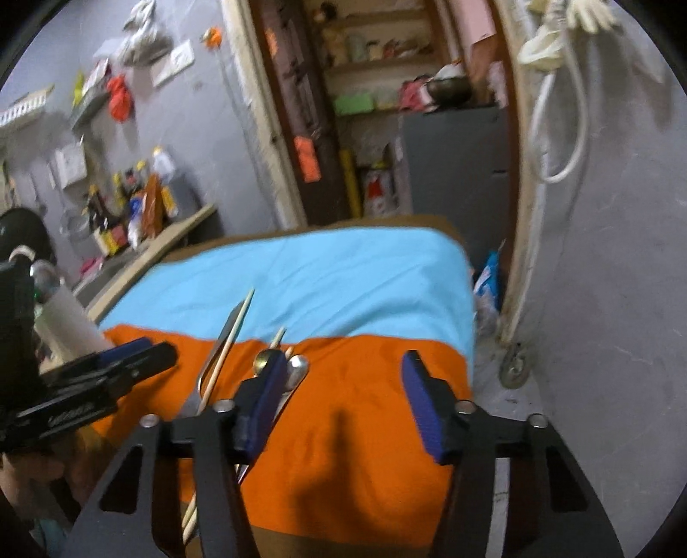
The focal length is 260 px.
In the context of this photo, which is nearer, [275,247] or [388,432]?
[388,432]

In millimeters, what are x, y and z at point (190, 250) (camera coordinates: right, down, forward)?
(-260, -62, 401)

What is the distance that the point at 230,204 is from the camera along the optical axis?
0.730 metres

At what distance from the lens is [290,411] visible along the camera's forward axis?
6.63 inches

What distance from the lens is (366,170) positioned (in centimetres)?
172.2

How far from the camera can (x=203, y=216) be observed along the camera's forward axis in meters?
0.685

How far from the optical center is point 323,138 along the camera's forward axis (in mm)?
1279

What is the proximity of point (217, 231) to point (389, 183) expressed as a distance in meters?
1.153

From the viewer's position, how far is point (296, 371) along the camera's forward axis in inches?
7.48

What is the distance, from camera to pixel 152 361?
13.8cm

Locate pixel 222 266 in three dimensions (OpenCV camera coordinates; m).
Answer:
(-0.152, -0.025, 0.314)

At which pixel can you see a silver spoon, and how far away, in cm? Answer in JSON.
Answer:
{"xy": [299, 367], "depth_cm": 19.3}

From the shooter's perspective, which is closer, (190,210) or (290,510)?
(290,510)

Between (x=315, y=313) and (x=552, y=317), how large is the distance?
86.0cm

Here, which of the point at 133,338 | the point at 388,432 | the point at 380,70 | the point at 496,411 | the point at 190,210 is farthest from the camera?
the point at 380,70

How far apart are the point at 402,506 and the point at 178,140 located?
923 mm

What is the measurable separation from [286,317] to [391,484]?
0.550 ft

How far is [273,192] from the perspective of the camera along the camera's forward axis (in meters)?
0.695
